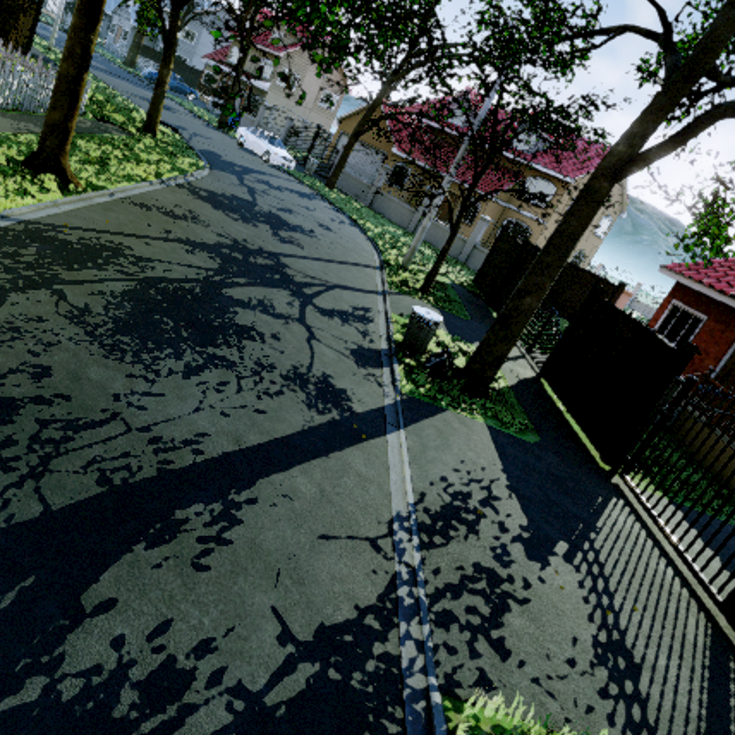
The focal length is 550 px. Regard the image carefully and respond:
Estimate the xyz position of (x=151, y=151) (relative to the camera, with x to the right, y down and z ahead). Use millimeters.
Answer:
(-7312, -7326, 17551)

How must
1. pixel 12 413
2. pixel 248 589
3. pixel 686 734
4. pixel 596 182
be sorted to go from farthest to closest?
pixel 596 182 > pixel 686 734 > pixel 12 413 > pixel 248 589

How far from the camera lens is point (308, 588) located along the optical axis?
489 centimetres

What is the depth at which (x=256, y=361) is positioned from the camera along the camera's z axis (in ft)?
26.4

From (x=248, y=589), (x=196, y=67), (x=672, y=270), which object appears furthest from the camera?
(x=196, y=67)

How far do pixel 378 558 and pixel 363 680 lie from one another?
53.3 inches

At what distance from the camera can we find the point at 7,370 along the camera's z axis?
5.37 meters

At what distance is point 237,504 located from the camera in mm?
5342

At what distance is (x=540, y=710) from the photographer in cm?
494

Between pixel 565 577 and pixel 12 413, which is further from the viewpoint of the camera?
pixel 565 577

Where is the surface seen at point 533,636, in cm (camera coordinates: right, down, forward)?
(157, 253, 567)

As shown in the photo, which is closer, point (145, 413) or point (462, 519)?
point (145, 413)

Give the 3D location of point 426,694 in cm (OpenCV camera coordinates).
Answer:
(44, 251, 461)

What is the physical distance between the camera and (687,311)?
18644 mm

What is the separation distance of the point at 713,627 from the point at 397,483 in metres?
4.21

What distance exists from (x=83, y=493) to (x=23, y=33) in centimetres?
2757

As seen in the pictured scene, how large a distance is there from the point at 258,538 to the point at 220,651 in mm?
1164

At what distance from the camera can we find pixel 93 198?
11.1m

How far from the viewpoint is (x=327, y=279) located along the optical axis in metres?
13.8

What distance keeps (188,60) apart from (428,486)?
219 feet

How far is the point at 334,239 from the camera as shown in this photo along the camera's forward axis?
1861 centimetres

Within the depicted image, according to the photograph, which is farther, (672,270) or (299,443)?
(672,270)

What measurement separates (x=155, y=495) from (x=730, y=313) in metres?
17.6
